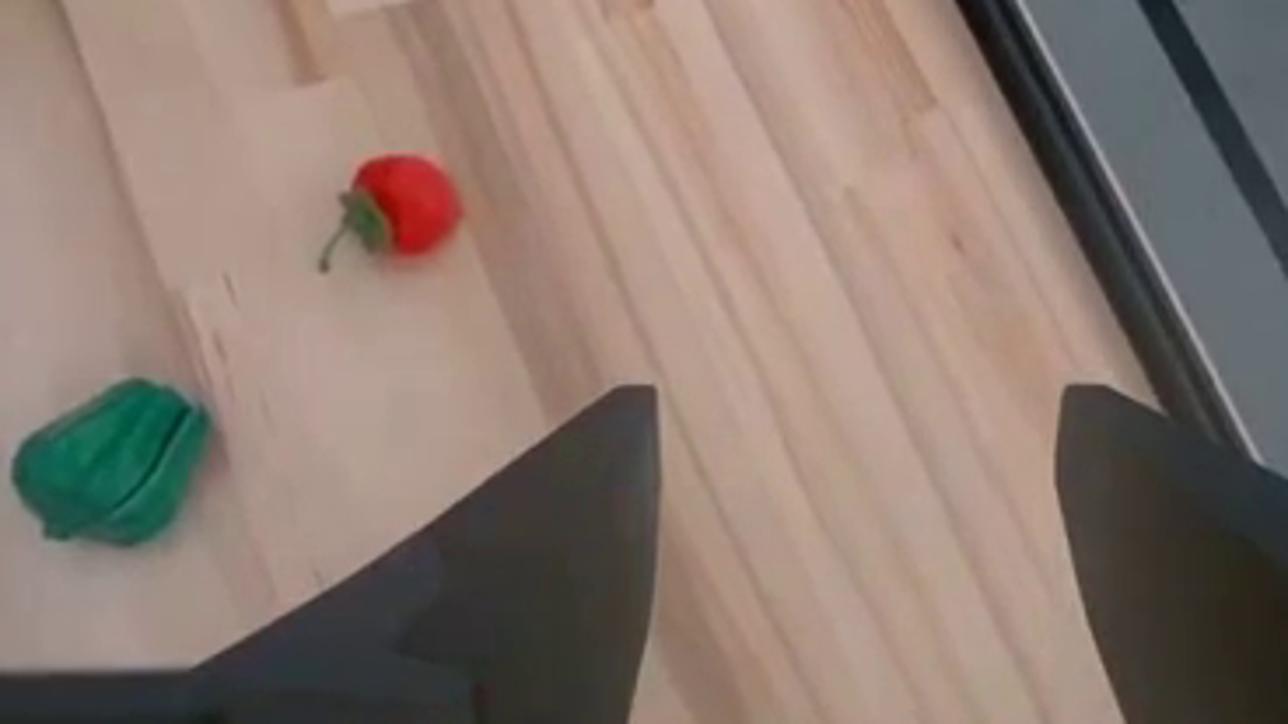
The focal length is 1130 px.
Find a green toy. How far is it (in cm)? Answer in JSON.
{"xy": [103, 466], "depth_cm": 35.9}
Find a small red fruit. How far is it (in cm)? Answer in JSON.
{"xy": [400, 204], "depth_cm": 42.6}
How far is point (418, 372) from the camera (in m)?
0.440
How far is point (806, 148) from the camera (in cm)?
53.1
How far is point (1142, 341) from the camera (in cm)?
55.8
